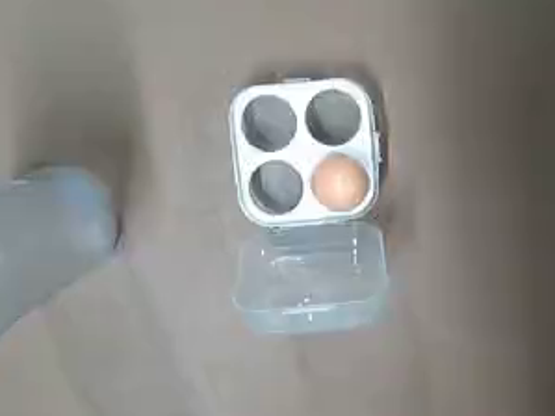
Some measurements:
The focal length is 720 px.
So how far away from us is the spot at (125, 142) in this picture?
57.5 cm
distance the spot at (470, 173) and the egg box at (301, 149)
13.3 cm
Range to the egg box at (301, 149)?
53.3 cm
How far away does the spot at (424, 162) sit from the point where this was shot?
55.4 cm
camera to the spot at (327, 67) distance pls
55.2 cm
